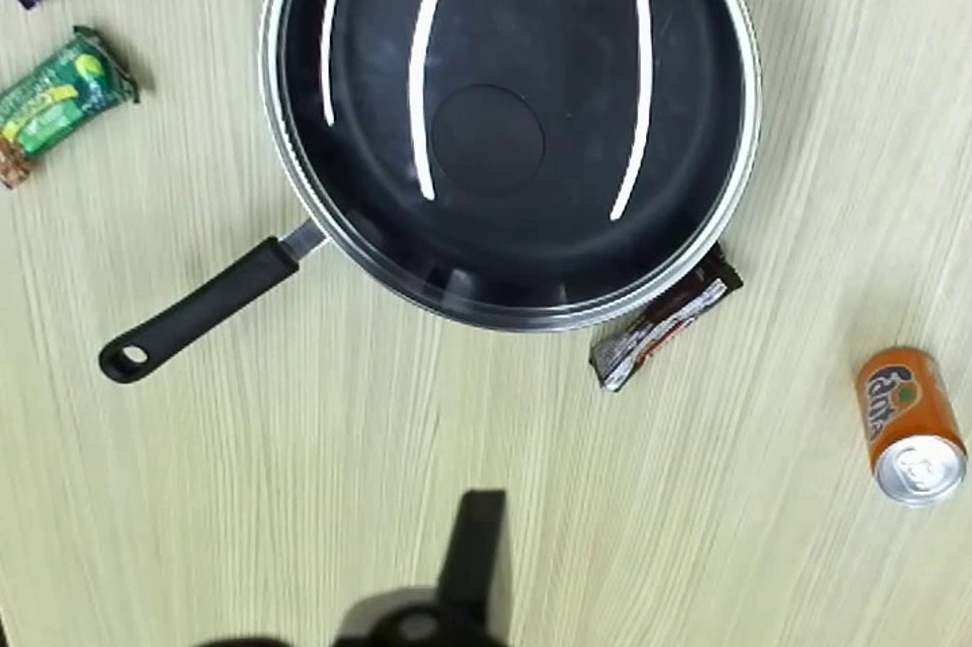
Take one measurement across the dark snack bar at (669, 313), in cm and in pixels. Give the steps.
Physical size ~ 11.8 cm
Edge pixels: (597, 375), (728, 264)
Size in pixels = sqrt((728 - 597)**2 + (375 - 264)**2) = 172 px
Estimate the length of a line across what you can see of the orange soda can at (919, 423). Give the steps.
Physical size ~ 5.4 cm
Edge pixels: (867, 437), (953, 415)
Size in pixels = sqrt((953 - 867)**2 + (437 - 415)**2) = 89 px
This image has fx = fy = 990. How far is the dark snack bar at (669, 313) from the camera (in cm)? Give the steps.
Distance from the camera = focal length * physical size / size in pixels = 990 * 11.8 / 172 = 67.9 cm
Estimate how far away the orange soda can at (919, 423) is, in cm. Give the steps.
Distance from the camera = focal length * physical size / size in pixels = 990 * 5.4 / 89 = 60.1 cm
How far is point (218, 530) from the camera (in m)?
0.844
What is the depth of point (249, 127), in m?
0.636
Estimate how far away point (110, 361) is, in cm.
64.9
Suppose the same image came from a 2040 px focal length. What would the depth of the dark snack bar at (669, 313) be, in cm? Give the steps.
Distance from the camera = focal length * physical size / size in pixels = 2040 * 11.8 / 172 = 140.0 cm
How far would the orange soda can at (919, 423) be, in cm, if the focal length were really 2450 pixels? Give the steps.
Distance from the camera = focal length * physical size / size in pixels = 2450 * 5.4 / 89 = 148.7 cm
